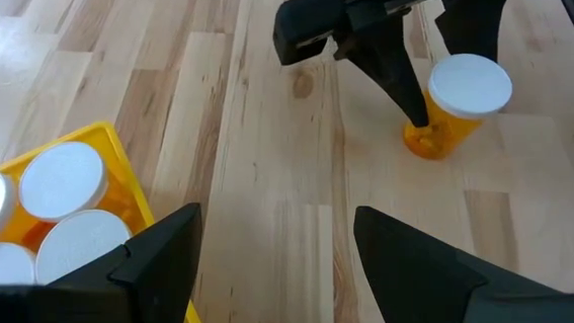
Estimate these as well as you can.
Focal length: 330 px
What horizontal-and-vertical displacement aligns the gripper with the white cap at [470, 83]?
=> 0.122 m to the right, 0.035 m up
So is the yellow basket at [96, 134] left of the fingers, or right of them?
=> left
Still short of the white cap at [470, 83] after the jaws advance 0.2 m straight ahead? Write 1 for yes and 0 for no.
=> 0
